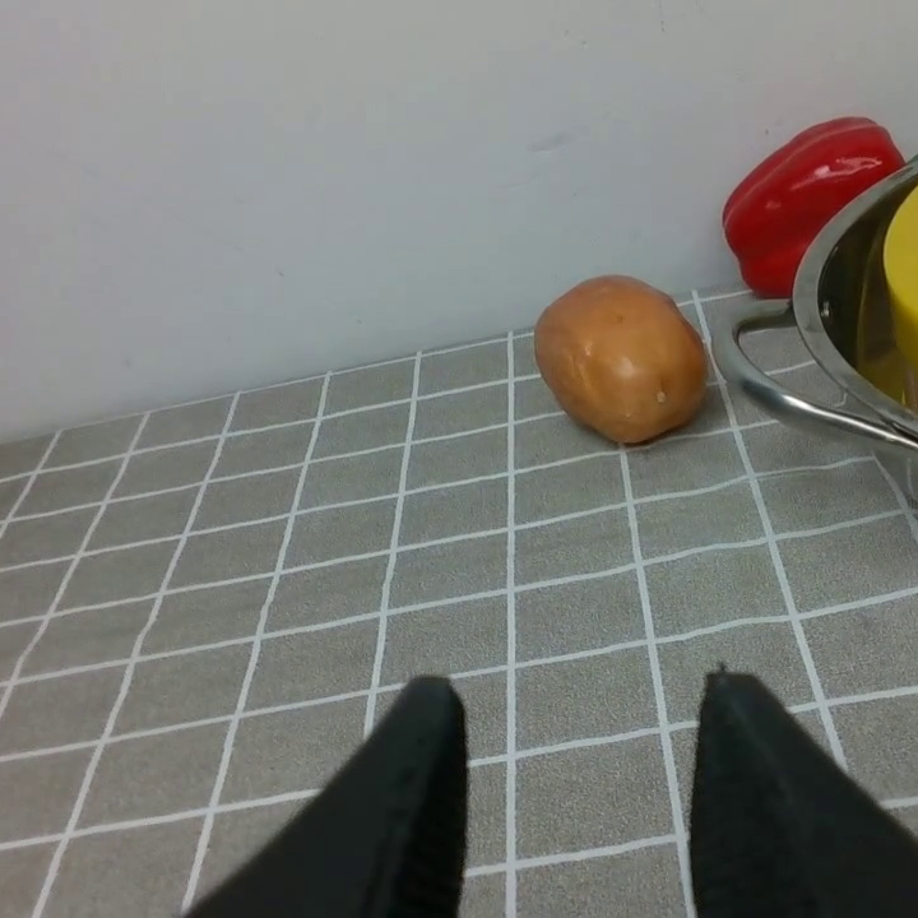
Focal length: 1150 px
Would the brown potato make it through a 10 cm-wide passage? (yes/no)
yes
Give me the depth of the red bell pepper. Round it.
49 cm
